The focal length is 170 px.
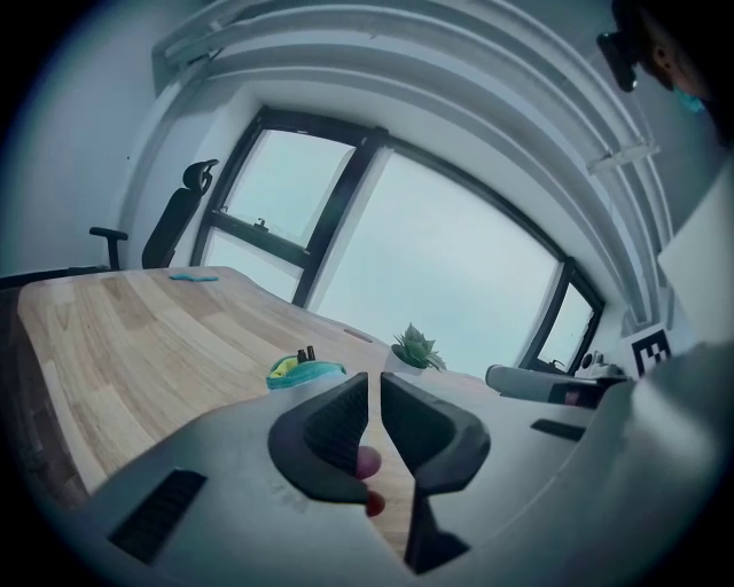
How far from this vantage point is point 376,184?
929 mm

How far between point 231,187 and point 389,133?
1.097 meters

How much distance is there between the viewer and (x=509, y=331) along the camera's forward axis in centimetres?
103.2

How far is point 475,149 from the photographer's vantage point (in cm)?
64.1

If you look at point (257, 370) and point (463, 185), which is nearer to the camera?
point (257, 370)

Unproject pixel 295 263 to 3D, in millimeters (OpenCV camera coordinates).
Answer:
(-426, -161, 926)

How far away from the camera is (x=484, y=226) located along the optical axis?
3.098ft

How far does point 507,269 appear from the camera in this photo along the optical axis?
3.206ft

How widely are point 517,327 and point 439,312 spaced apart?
2.164ft

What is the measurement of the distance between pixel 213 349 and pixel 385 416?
0.360 metres

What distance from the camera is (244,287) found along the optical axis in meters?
0.582

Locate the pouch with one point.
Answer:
(304, 373)

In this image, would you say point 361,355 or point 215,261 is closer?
point 361,355

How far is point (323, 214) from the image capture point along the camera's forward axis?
2.838ft

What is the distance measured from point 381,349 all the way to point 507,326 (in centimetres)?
100.5

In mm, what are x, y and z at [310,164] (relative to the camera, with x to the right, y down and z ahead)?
(-368, -775, 883)

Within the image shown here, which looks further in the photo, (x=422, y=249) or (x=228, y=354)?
(x=422, y=249)

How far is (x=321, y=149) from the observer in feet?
2.828
